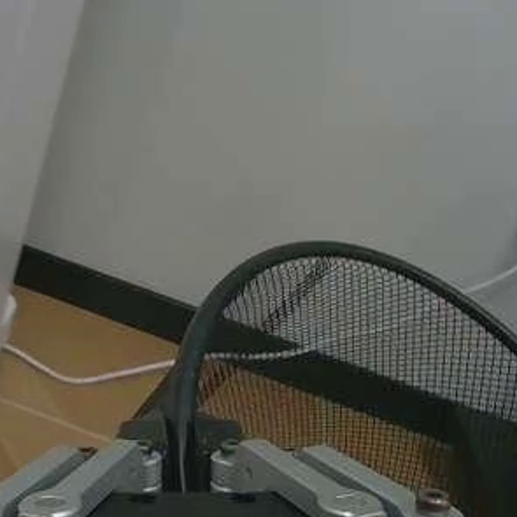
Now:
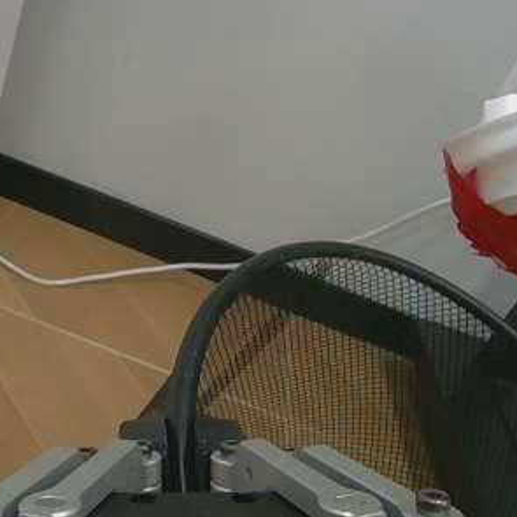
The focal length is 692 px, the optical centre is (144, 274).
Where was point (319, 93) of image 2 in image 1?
[347, 182]
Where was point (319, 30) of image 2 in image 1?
[345, 121]
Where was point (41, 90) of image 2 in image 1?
[64, 183]
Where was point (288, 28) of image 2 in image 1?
[313, 120]
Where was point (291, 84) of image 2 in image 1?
[318, 174]
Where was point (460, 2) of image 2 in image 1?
[486, 91]
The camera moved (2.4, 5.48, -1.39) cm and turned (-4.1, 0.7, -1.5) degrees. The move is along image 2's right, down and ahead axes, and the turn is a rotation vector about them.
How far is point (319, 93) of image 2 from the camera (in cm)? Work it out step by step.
In image 1: (347, 182)
Lens distortion: small
Corrected for the turn = (347, 182) rotated by (4.1, -0.7, 1.5) degrees = (343, 137)
Disparity in y = 137 - 93 = 44 px
Pixels from centre = 137 - 274 = -137 px
Depth = (focal length * move down - pixels from centre * move ahead) / disparity = (692 * 5.48 - (-137) * (-1.39)) / 44 = (3792.16 - 190.43) / 44 = 3601.73 / 44 = 81.9 cm
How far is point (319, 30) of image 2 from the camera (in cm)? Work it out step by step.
In image 1: (345, 121)
Lens distortion: small
Corrected for the turn = (345, 121) rotated by (4.1, -0.7, 1.5) degrees = (344, 74)
Disparity in y = 74 - 30 = 44 px
Pixels from centre = 74 - 274 = -200 px
Depth = (focal length * move down - pixels from centre * move ahead) / disparity = (692 * 5.48 - (-200) * (-1.39)) / 44 = (3792.16 - 278) / 44 = 3514.16 / 44 = 79.9 cm
